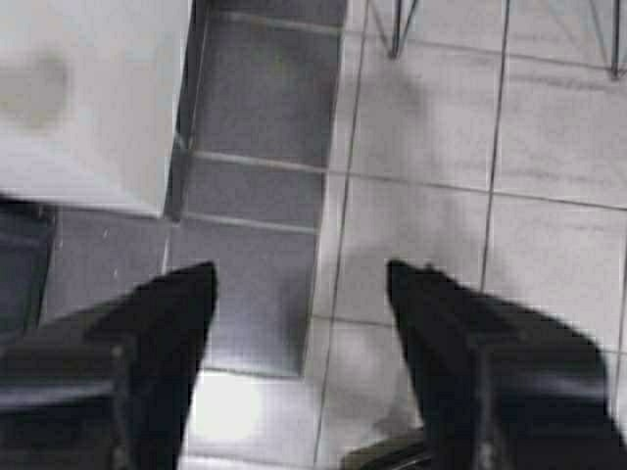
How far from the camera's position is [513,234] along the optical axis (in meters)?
1.25

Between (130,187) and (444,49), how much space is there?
0.72m

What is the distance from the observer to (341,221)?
4.065 ft

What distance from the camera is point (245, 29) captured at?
48.83 inches

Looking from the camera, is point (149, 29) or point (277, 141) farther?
point (277, 141)

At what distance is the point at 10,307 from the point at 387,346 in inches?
26.84

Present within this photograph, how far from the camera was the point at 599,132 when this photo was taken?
1.26 metres

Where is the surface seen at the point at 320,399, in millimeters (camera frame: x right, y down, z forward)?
(10, 273, 1223)

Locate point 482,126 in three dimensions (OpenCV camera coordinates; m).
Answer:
(0.323, -0.248, 1.253)

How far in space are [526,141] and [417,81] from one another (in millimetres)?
240

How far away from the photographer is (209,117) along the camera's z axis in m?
1.24

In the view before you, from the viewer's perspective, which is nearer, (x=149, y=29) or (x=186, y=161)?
(x=149, y=29)

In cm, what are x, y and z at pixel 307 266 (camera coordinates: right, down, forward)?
(-1.6, 2.3, 123.3)

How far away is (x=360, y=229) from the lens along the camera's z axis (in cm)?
124.0

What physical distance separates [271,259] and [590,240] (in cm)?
61.5

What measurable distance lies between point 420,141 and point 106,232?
0.62 metres

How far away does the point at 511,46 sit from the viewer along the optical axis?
1.26m

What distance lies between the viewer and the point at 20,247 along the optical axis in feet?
3.69

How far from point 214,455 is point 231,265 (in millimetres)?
358

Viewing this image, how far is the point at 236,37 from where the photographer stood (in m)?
1.24

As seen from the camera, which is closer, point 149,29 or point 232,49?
point 149,29
